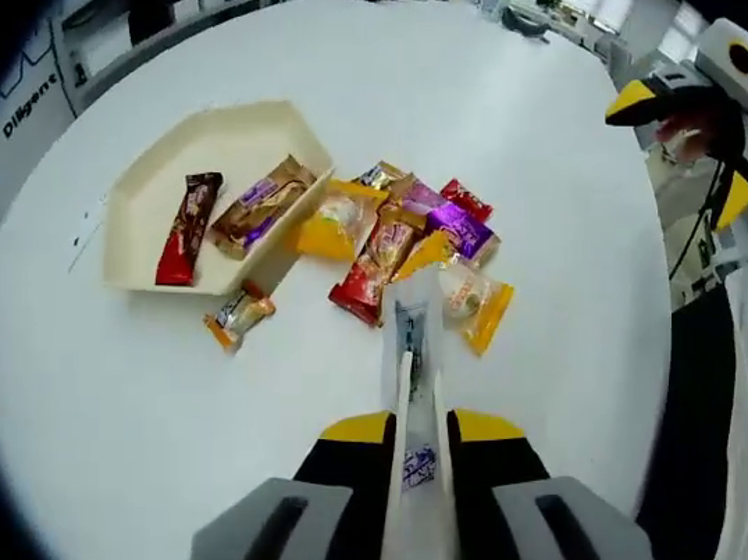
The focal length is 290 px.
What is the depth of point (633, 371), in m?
0.20
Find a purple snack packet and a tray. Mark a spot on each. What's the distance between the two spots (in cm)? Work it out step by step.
Purple snack packet: pixel (470, 235), depth ≈ 20.2 cm
Tray: pixel (241, 141), depth ≈ 21.8 cm
Offset across the image ≈ 22.9 cm
Depth offset = 21.8 - 20.2 = 1.6 cm
Total distance = √(offset across the image² + depth offset²) = √(22.9² + 1.6²) = 23.0 cm
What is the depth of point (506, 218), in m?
0.23
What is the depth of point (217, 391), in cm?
13.5
